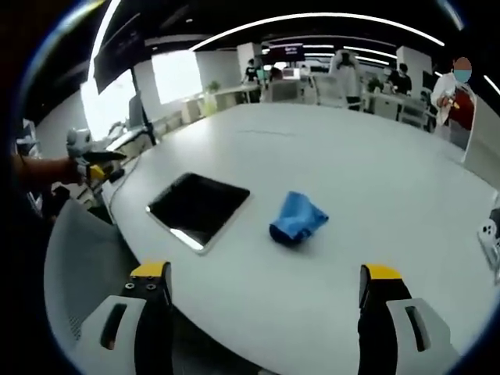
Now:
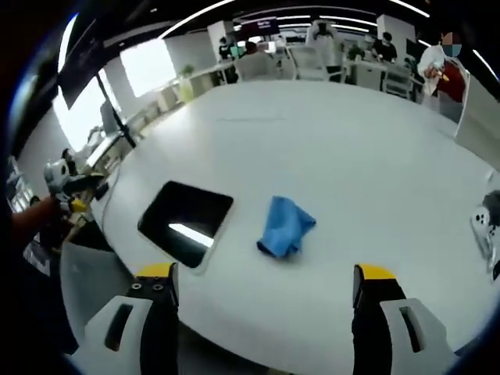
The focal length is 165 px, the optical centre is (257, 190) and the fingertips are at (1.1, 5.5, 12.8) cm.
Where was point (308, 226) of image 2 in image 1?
[320, 220]
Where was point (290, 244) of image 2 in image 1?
[303, 227]
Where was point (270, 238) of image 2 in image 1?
[284, 222]
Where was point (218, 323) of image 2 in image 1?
[215, 307]
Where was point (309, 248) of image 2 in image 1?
[320, 241]
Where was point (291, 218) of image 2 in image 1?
[305, 210]
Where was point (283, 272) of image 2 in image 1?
[293, 260]
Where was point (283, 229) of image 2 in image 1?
[297, 217]
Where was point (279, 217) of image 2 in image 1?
[293, 208]
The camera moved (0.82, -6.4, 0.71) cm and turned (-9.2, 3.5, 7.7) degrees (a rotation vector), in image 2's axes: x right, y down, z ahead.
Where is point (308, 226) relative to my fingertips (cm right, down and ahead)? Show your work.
Match in image 1: (320, 220)
Lens distortion: small
With the camera's turn undone = (320, 220) rotated by (9.2, -3.5, -7.7) degrees = (310, 185)
Shift in y = 185 - 226 = -41 px
Pixels from centre = 185 - 190 = -5 px
Depth = (focal length * move down - pixels from centre * move ahead) / shift = (165 * (-6.4) - (-5) * 0.71) / (-41) = (-1056 - (-3.55)) / (-41) = -1052.45 / (-41) = 25.7 cm
Right of the camera ~ 8.2 cm
Down from the camera ~ 5.9 cm
Offset = (right, down, depth) - fingertips = (8.2, 5.9, 25.7) - (1.1, 5.5, 12.8) = (7.1, 0.4, 12.9) cm
Between the fingers? no
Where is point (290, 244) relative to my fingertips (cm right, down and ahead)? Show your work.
Match in image 1: (303, 227)
Lens distortion: small
With the camera's turn undone = (303, 227) rotated by (9.2, -3.5, -7.7) degrees = (294, 194)
Shift in y = 194 - 244 = -50 px
Pixels from centre = 194 - 190 = 4 px
Depth = (focal length * move down - pixels from centre * move ahead) / shift = (165 * (-6.4) - 4 * 0.71) / (-50) = (-1056 - 2.84) / (-50) = -1058.84 / (-50) = 21.2 cm
Right of the camera ~ 4.4 cm
Down from the camera ~ 7.2 cm
Offset = (right, down, depth) - fingertips = (4.4, 7.2, 21.2) - (1.1, 5.5, 12.8) = (3.3, 1.7, 8.4) cm
Between the fingers? no
